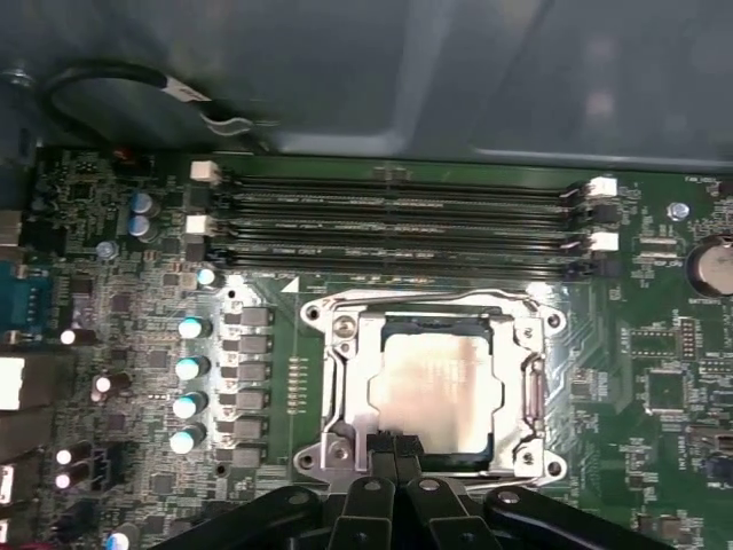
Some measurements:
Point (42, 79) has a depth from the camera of 127 millimeters.
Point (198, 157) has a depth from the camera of 185 millimeters.
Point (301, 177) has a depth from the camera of 184 millimeters.
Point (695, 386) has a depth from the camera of 179 millimeters.
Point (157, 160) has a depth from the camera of 185 millimeters.
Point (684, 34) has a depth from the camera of 107 millimeters.
